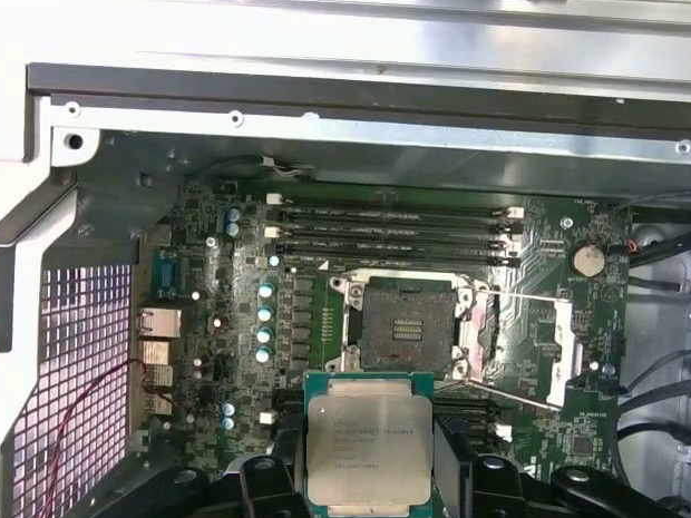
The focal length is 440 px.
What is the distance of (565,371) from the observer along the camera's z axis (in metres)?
0.237

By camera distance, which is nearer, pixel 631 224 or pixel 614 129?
pixel 614 129

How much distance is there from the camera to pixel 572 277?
0.948 ft

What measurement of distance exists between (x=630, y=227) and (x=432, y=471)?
22.7cm

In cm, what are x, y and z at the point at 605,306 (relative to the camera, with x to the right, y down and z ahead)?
(17.2, 3.2, 29.0)

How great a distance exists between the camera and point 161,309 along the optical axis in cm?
25.7

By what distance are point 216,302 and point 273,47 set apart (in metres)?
0.177

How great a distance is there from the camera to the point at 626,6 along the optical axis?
0.305 m

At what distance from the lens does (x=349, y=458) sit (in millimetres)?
152

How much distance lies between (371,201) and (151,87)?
17.1 cm

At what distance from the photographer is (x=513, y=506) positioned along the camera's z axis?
9.5 cm

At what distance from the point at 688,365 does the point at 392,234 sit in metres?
0.228

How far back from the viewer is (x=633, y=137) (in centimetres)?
13.7

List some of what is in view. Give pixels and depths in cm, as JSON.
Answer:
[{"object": "socket", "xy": [401, 326], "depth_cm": 28.6}]

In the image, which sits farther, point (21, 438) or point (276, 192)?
point (276, 192)

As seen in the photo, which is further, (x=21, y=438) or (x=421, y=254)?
(x=421, y=254)

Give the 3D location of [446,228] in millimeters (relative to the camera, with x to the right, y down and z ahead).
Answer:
(65, -19, 285)

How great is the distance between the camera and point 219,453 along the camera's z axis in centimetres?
29.0
